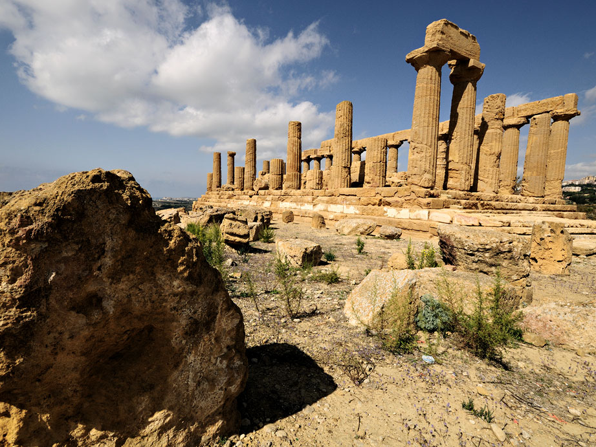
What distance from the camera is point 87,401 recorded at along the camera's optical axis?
1.23m

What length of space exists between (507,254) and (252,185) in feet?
62.1

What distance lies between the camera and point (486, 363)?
227 cm

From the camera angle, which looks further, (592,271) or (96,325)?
(592,271)

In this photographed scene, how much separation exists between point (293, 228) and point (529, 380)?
29.1 feet

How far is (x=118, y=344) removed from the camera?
1.24m

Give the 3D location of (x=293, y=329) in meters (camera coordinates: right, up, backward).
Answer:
(-0.05, -1.01, -2.70)

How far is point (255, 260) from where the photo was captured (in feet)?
17.1

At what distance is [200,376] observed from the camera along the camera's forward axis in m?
1.41

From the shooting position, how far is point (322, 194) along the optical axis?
13.3m

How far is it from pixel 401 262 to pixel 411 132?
297 inches

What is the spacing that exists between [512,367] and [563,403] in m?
0.37

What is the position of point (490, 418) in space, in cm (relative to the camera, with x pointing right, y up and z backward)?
(112, -113, -169)

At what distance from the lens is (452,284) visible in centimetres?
295

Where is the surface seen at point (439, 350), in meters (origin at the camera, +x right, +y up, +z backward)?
(1.17, -1.07, -2.42)

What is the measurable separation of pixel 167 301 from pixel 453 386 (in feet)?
6.40

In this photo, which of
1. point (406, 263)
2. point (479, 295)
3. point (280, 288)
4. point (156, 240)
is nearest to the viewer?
point (156, 240)

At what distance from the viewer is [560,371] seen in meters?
2.20

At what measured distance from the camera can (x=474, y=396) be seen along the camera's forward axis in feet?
6.20

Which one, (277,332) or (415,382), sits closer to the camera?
(415,382)

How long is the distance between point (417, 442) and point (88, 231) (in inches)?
74.8

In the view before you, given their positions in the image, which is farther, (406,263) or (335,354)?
(406,263)

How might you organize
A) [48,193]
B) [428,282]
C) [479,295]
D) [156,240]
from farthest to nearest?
[428,282] → [479,295] → [156,240] → [48,193]
